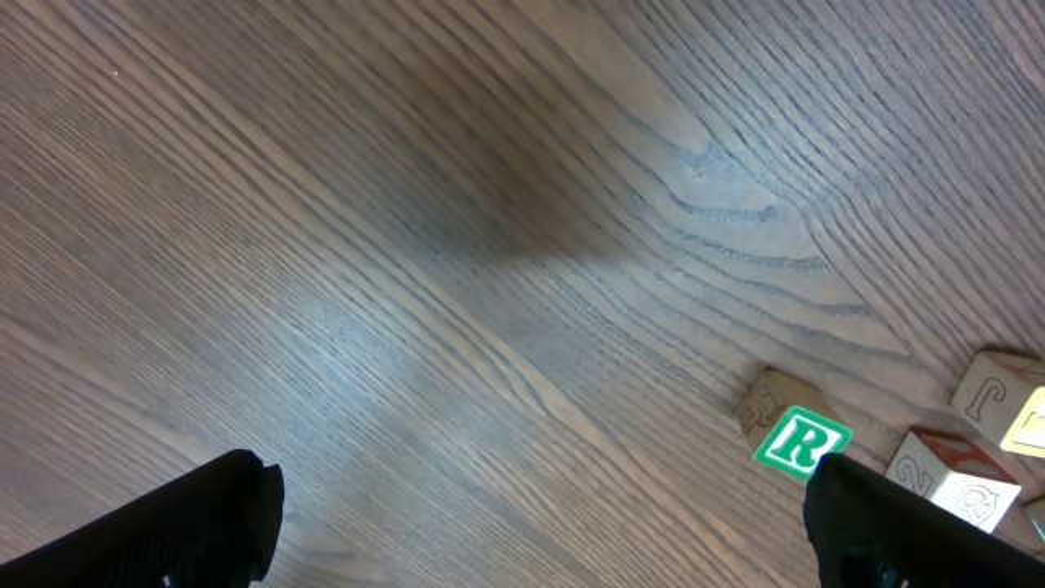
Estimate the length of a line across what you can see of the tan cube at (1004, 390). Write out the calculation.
Real size ≈ 3.8 cm
Endpoints: (995, 443), (1011, 355)
Size in the image = √((1011 − 995)² + (443 − 355)²) = 89 px
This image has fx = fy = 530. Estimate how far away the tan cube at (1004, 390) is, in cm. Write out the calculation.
Depth = focal length × real size / size in the image = 530 × 3.8 / 89 = 22.6 cm
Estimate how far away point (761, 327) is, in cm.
23.0
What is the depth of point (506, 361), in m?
0.246
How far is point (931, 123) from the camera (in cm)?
19.5
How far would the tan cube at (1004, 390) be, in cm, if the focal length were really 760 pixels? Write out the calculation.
Depth = focal length × real size / size in the image = 760 × 3.8 / 89 = 32.4 cm
